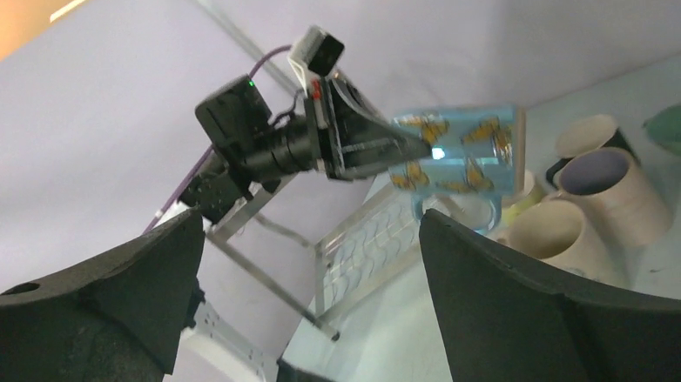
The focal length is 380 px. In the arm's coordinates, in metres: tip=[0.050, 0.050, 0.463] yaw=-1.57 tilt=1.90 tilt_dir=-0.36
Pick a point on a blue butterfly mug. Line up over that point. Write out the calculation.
Blue butterfly mug: pixel (474, 136)
Going straight down, the gripper lands: below the picture
Gap right in the picture ≈ 0.082 m
Gap up in the picture ≈ 0.175 m
Picture right, in the arm's axes = (cos(yaw), sin(yaw)) = (cos(-1.57), sin(-1.57)) = (0.001, -1.000)
Picture up, in the arm's axes = (-sin(yaw), cos(yaw)) = (1.000, 0.001)
Move = gap right × picture right + gap up × picture up = 0.082 × (0.001, -1.000) + 0.175 × (1.000, 0.001) = (0.175, -0.082) m
Goal = tip + move = (0.050, 0.050) + (0.175, -0.082) = (0.225, -0.032) m
Length of the move = √(0.175² + (-0.082)²) = 0.193 m
Lined up to begin with (within 0.02 m)? 0.193 ≥ 0.02, so no
